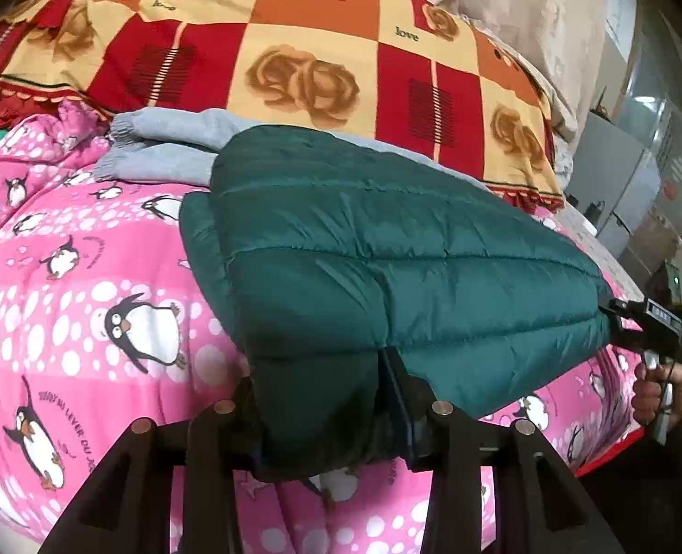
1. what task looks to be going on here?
Someone is using hand-held grippers to fold or handle a padded green item on a bed.
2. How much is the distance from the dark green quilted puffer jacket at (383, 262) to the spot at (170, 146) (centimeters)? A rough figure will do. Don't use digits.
thirty-six centimetres
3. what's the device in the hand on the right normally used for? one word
gripping
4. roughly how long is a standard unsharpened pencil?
A standard unsharpened pencil is about 19 cm long.
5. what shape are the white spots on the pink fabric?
round dots, roughly circular
